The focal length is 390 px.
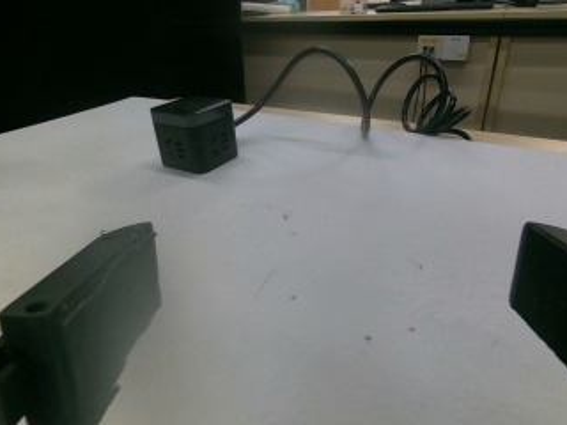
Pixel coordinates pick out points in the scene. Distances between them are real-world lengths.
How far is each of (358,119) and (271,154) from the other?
0.208m

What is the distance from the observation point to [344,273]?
223mm

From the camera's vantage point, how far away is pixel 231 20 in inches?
57.27

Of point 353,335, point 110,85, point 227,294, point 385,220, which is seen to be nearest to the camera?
point 353,335

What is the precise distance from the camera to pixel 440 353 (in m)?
0.169

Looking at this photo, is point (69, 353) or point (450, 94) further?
point (450, 94)

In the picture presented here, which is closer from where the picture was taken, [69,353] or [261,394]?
[69,353]

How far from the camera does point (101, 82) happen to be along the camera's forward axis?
1.047m

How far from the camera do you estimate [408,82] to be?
4.718 ft

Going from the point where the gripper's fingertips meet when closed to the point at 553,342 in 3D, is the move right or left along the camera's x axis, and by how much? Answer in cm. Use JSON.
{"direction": "right", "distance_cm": 3.8}

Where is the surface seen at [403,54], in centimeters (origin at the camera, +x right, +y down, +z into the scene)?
(44.1, -58.3, 139.3)

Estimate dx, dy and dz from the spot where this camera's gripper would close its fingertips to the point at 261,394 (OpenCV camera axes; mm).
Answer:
(-22, 69, 48)

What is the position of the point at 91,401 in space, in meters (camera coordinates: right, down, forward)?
(-0.033, 0.032, 0.067)

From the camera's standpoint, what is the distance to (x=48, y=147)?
0.463 metres

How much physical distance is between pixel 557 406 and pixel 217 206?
0.789 feet

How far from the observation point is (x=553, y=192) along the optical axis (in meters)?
0.286

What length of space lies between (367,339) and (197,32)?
53.72 inches

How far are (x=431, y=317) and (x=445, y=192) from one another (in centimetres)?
14.1

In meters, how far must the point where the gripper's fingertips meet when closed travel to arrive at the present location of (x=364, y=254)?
0.132

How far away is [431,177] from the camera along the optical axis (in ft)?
1.060

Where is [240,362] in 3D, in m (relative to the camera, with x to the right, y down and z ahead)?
(-0.019, 0.068, 0.175)

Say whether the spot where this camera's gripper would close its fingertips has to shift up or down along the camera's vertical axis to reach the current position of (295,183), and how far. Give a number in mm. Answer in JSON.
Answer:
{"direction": "up", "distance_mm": 32}

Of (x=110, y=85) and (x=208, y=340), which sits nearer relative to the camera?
(x=208, y=340)

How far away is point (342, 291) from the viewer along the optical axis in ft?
0.690

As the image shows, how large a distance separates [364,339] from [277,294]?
0.054 metres

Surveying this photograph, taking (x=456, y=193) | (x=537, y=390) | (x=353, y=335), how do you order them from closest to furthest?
(x=537, y=390)
(x=353, y=335)
(x=456, y=193)

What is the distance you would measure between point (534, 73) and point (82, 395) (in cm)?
154.9
